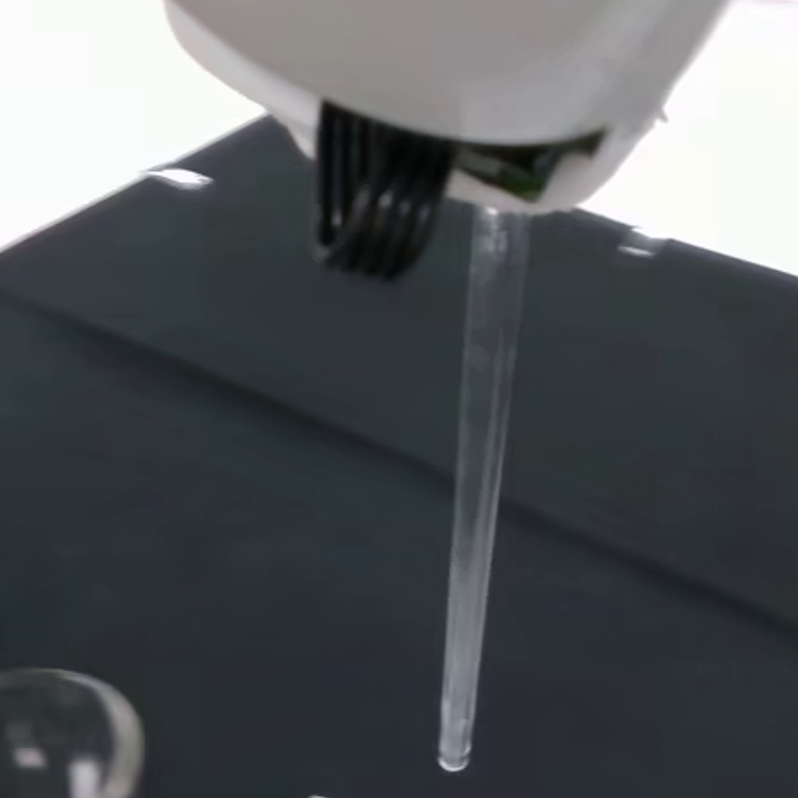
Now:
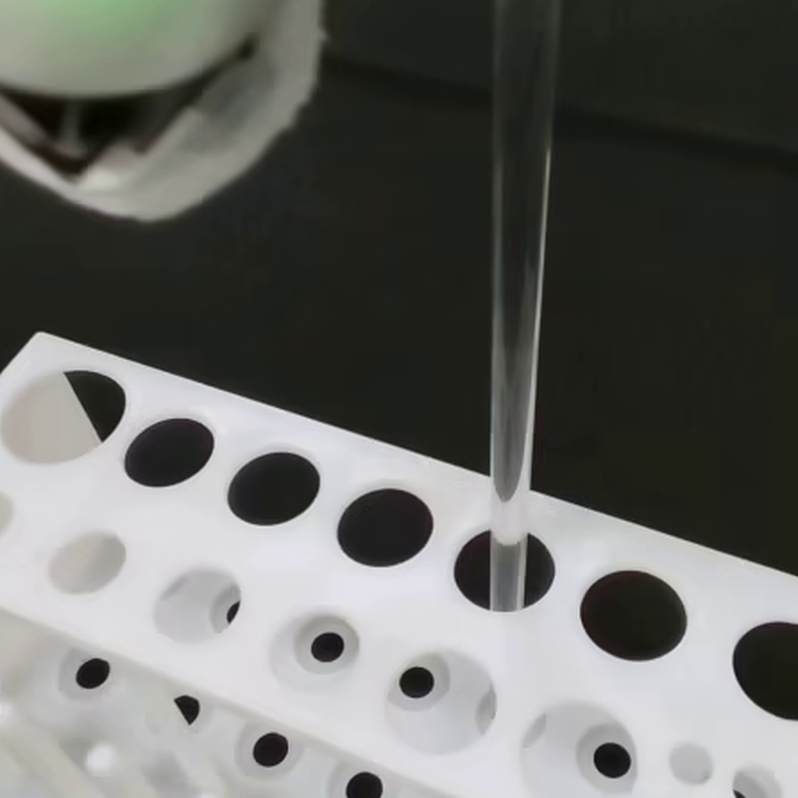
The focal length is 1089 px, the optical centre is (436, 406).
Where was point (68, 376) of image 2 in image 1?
out of view
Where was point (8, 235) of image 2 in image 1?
[210, 618]
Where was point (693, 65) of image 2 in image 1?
out of view
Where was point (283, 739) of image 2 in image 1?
out of view
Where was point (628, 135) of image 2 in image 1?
[762, 618]
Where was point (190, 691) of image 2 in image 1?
out of view
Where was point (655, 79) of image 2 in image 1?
[781, 566]
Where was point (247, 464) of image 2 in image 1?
out of view
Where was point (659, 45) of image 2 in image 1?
[781, 533]
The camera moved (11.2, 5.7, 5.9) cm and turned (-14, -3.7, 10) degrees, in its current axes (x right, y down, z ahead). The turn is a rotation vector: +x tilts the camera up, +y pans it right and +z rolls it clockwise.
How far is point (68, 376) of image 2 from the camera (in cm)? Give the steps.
Match in image 1: out of view, so can't triangulate
Depth: about 28.8 cm
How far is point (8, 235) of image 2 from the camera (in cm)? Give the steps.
Match in image 1: (210, 618)
Lens distortion: small
Corrected for the turn = (210, 618) rotated by (14, 3.7, -10) degrees = (302, 378)
Disparity in x = 302 - 8 = 294 px
Pixels from centre = 302 - 436 = -134 px
Depth = (focal length * move right - pixels from centre * move ahead) / disparity = (1089 * 11.2 - (-134) * 5.9) / 294 = (12196.8 - (-790.6)) / 294 = 12987.4 / 294 = 44.2 cm
